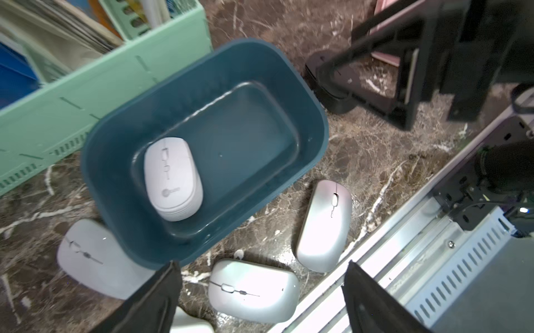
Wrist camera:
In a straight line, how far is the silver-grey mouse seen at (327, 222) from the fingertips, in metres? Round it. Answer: About 0.17 metres
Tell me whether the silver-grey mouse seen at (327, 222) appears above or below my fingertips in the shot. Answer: Above
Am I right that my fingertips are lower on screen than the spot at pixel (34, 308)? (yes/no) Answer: No
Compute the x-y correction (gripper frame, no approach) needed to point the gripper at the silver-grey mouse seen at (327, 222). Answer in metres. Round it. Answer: Right by 0.09 metres / down by 0.08 metres
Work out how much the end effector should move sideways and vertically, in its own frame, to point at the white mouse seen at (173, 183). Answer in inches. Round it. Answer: Left by 4 inches / down by 1 inch
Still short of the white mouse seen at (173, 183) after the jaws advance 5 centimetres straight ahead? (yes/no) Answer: Yes
